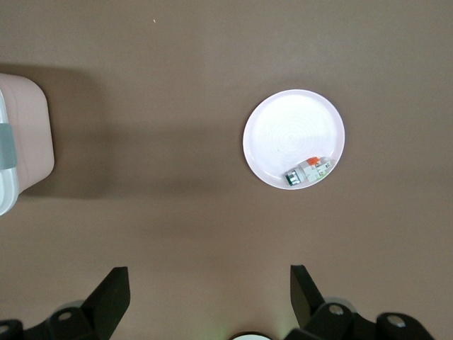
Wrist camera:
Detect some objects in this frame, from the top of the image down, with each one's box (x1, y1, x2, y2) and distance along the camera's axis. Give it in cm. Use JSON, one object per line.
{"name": "pink plastic container", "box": [0, 74, 55, 215], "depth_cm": 44.6}
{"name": "white plate", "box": [243, 89, 345, 190], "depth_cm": 50.8}

